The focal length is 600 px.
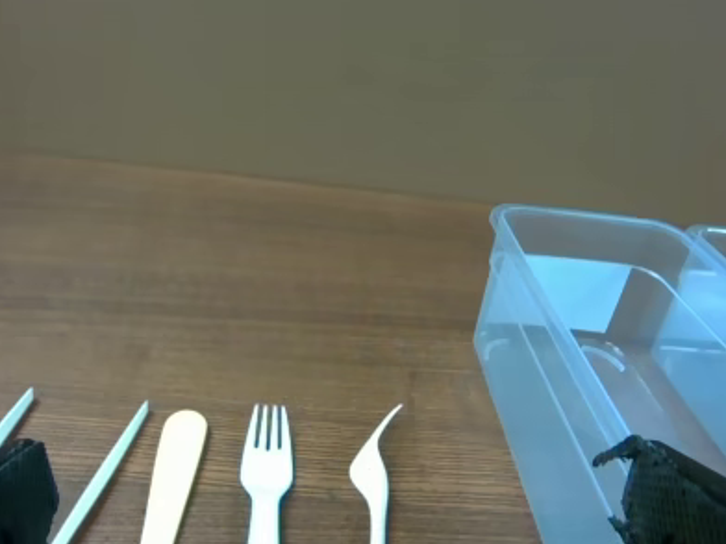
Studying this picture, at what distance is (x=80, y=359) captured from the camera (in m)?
0.352

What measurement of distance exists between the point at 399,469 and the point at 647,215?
1.587ft

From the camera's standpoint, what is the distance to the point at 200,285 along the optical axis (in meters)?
0.436

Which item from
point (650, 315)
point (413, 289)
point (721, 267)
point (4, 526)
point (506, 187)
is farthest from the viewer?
point (506, 187)

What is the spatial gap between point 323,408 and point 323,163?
325mm

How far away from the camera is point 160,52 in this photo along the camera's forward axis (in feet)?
1.789

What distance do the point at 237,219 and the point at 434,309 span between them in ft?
0.644

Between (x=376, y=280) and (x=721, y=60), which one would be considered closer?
(x=376, y=280)

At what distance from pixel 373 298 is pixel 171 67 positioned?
29.9cm

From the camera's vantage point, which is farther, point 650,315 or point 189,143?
point 189,143

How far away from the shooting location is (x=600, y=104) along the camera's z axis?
596mm

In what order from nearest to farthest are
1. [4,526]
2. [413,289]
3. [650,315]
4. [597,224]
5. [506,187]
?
1. [4,526]
2. [597,224]
3. [650,315]
4. [413,289]
5. [506,187]

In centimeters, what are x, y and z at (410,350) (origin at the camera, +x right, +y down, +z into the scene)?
(3.1, 5.3, 41.0)

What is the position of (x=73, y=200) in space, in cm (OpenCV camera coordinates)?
(-25.5, -6.3, 51.6)

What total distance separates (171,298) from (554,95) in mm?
411

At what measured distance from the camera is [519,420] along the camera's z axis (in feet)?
1.084

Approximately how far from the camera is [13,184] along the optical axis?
0.527 meters

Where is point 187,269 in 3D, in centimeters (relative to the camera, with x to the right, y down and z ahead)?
(-13.3, -0.2, 45.3)

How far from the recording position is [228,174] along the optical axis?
611 millimetres

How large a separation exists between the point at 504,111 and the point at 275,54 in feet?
0.755

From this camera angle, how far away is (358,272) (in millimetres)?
486

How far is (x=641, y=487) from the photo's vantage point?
0.305 ft
